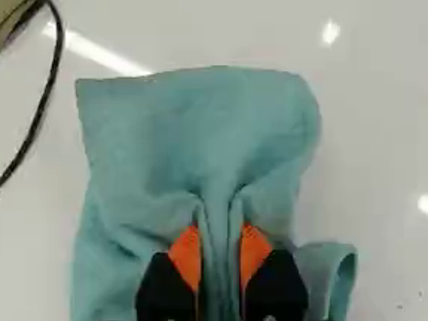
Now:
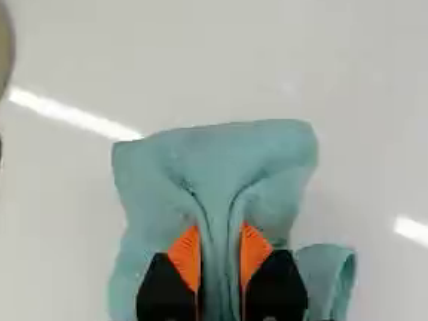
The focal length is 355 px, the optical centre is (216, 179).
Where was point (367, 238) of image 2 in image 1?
out of view
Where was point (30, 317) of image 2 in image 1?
hidden
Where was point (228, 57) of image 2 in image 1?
out of view
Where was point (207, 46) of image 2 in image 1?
out of view
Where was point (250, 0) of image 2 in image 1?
out of view
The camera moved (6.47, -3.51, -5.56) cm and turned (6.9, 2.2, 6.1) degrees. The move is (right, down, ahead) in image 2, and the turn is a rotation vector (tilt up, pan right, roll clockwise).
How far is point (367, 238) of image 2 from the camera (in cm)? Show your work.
Match in image 1: out of view, so can't triangulate
Depth ≈ 28.8 cm
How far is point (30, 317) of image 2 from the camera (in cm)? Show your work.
Match in image 1: hidden, so can't triangulate
Depth ≈ 26.8 cm
